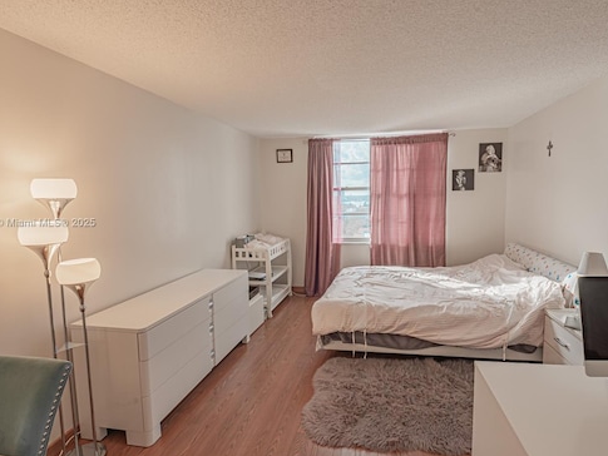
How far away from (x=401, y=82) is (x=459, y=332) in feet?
6.71

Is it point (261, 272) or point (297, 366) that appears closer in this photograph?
point (297, 366)

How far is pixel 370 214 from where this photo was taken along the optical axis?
4.65 m

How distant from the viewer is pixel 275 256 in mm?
4271

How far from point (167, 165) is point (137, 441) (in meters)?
2.08

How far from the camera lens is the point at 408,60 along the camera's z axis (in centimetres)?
202

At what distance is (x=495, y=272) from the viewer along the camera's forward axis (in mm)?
3403

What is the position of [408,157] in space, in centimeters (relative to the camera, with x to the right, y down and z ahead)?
(147, -99, 442)

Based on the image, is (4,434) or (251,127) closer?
(4,434)

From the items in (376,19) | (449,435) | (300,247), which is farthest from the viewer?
(300,247)

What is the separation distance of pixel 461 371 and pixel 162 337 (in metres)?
2.26

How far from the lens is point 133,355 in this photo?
2.01 metres

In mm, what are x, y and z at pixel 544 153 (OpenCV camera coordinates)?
(2509, -777, 3137)

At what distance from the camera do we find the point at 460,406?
2.16m

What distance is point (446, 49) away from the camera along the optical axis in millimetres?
1852

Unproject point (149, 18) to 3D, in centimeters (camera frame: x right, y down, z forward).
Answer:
(-73, -101, 163)

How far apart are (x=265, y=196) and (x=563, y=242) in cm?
382

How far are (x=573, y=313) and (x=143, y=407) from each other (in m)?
2.88

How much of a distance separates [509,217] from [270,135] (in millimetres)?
3509

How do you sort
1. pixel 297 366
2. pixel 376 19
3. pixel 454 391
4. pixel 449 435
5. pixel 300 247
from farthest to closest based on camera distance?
pixel 300 247
pixel 297 366
pixel 454 391
pixel 449 435
pixel 376 19

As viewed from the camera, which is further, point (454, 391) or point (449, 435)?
point (454, 391)

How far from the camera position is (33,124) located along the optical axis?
1963mm

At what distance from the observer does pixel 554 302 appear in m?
2.33
